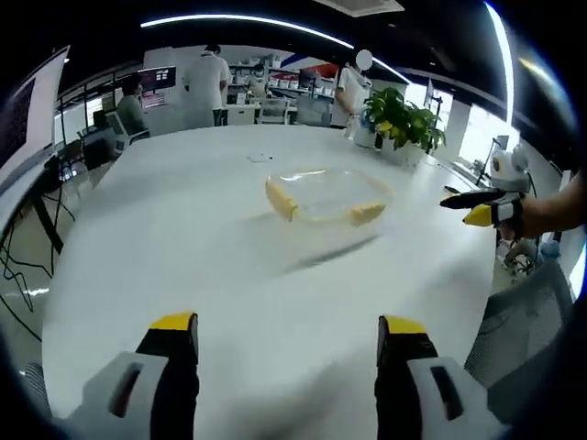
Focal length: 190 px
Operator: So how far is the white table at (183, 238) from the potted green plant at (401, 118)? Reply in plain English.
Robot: Roughly 0.837 m.
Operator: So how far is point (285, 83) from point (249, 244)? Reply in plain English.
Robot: Roughly 5.468 m.
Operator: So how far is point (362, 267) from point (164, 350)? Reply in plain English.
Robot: Roughly 0.233 m.
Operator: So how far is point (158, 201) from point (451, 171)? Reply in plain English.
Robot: Roughly 1.727 m.
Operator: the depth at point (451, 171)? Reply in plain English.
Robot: Somewhere near 1.080 m.
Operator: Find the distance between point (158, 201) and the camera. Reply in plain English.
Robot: About 0.299 m.
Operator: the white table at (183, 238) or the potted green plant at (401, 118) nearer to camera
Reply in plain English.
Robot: The white table is closer.
